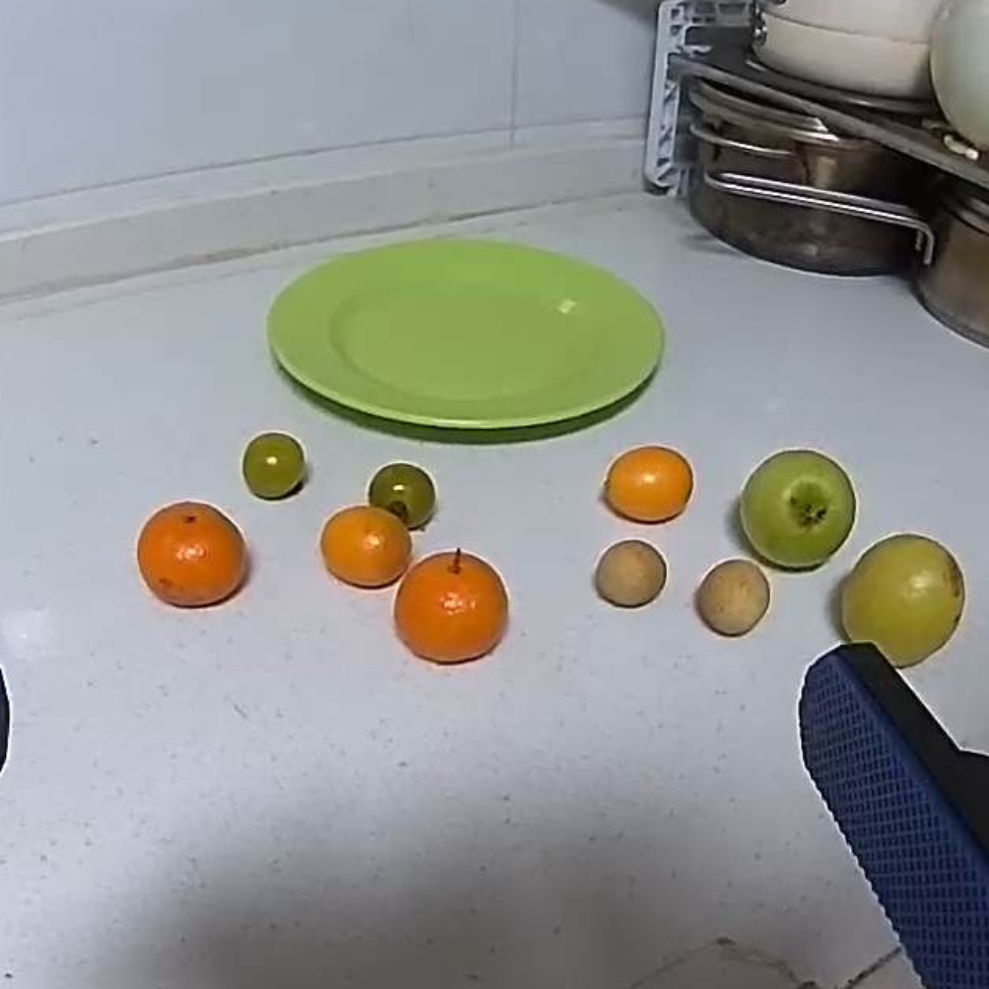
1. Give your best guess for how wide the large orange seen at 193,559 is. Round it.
4 cm.
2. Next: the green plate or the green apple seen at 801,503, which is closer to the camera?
The green apple.
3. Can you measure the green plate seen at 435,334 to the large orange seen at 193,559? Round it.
24 cm.
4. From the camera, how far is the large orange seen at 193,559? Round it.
35 cm.
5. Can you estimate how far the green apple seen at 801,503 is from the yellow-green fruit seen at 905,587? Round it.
6 cm.
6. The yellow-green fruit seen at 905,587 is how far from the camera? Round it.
31 cm.
